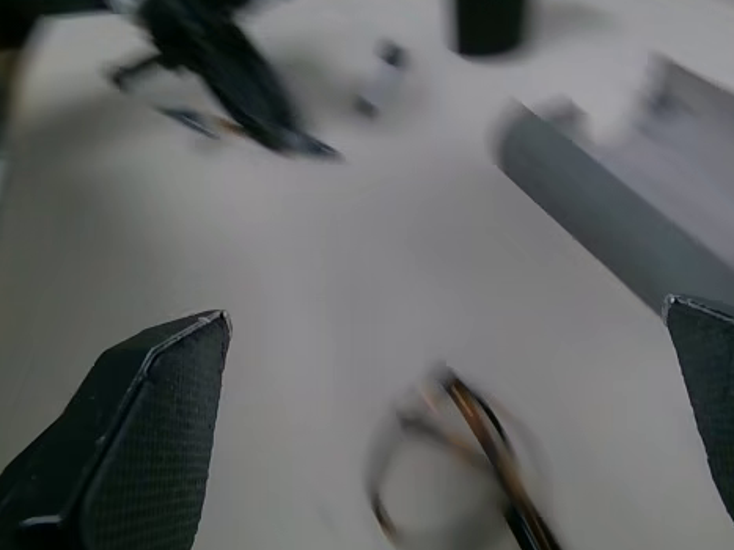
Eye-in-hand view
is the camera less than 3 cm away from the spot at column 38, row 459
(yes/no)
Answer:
No.
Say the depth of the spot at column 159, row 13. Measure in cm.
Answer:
Around 33 cm.
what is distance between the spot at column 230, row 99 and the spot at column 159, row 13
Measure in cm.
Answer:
Around 5 cm.
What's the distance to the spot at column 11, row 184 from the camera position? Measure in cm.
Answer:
Around 37 cm.
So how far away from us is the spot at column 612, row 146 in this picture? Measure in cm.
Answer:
Around 35 cm.
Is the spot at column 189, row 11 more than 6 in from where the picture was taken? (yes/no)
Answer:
Yes.
